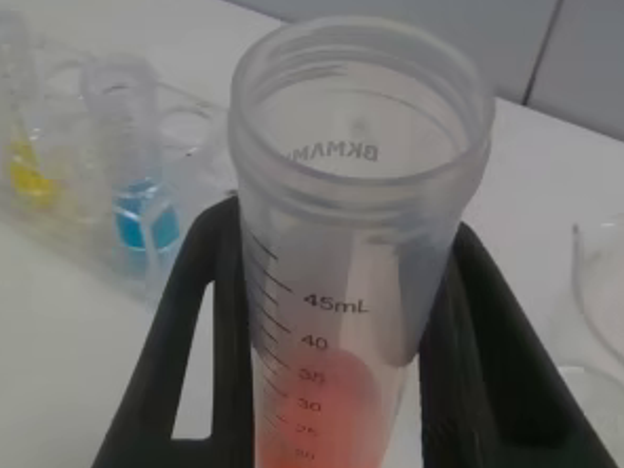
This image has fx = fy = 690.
Is it the spot at <182, 112> or the red tube near <355, 277> that's closer to the camera? The red tube near <355, 277>.
What's the z-distance of the spot at <479, 13> from the camera? Round it. Around 45 centimetres.
Kindly provide the distance between the spot at <359, 443> and the red tube near <355, 277>. Round it. Around 4 centimetres.
I'm trying to tell which is farther from the camera, the spot at <129, 308> or the spot at <359, 443>. The spot at <129, 308>.
Can you tell how far the spot at <555, 159> is from the camera? Round it. Around 44 centimetres.
